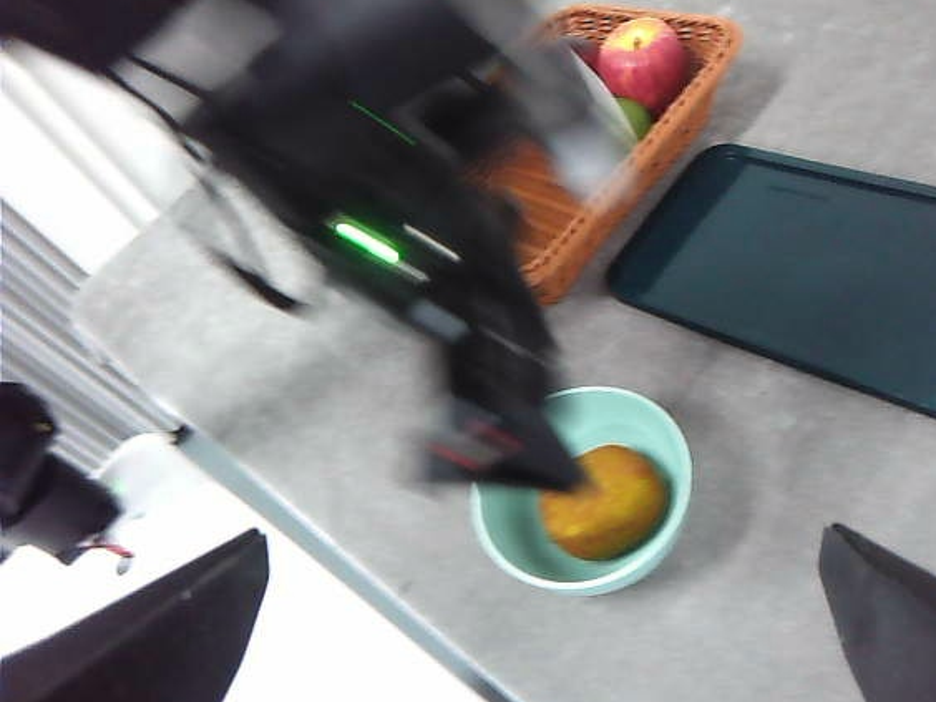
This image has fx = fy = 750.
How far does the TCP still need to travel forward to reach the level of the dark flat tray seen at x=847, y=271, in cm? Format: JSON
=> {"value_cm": 37.2}
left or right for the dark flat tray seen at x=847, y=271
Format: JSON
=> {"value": "right"}
